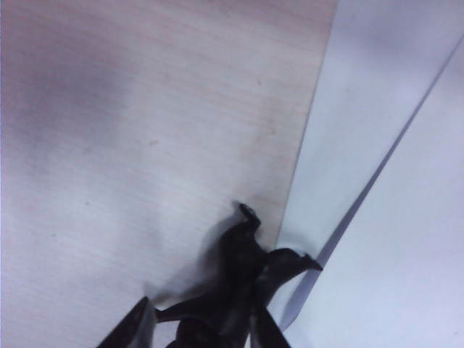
In the pointing direction, the distance still to close between the jaws and the tiny black doll located at <239, 275> is 1.3 cm.
The left-right offset of the tiny black doll located at <239, 275> with respect to the end effector is 1.0 cm to the right.
